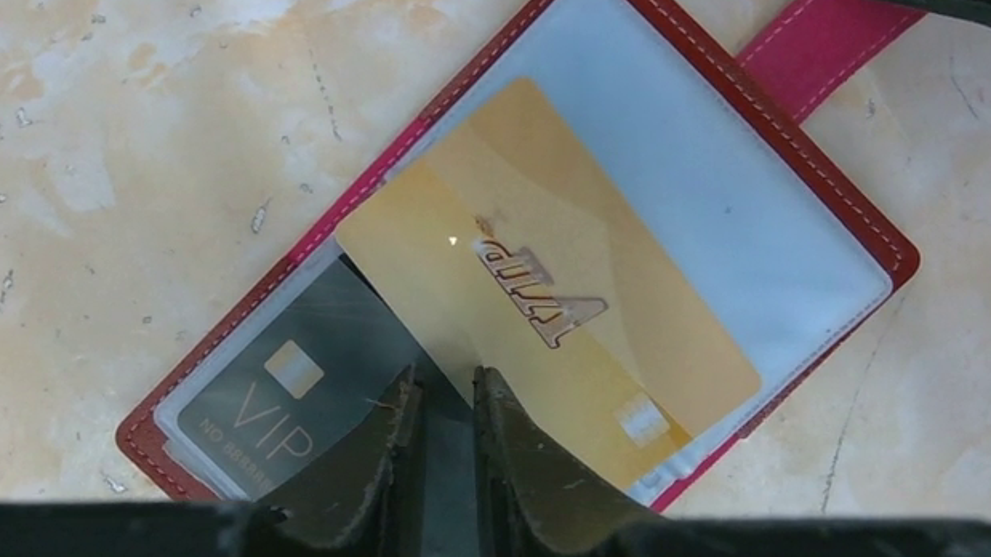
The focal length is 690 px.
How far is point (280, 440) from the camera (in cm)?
15.0
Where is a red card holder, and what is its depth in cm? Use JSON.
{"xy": [809, 215], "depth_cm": 15.0}
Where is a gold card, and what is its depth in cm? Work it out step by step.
Pixel: (501, 247)
Edges: (427, 151), (668, 456)
Apparent span = √((668 − 427)² + (456 − 151)²) = 389 px
Physical span ≈ 8.5 cm
Depth = focal length × physical span / apparent span = 690 × 8.5 / 389 = 15.1 cm
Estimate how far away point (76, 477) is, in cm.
16.2
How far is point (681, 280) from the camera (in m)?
0.15
